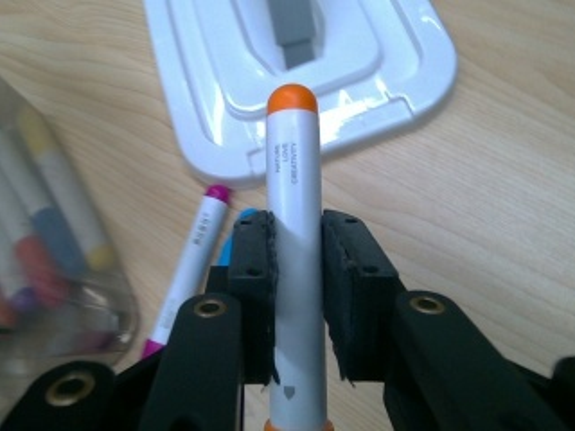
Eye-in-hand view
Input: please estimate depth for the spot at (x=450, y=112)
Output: about 224 mm
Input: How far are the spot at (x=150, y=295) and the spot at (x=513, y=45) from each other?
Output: about 252 mm
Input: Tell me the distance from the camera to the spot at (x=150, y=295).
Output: about 218 mm
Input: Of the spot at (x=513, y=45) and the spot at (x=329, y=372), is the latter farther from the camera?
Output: no
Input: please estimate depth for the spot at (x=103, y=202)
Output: about 242 mm
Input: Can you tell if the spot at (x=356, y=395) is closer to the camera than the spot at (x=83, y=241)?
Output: yes
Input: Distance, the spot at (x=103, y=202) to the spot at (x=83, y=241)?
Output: about 36 mm
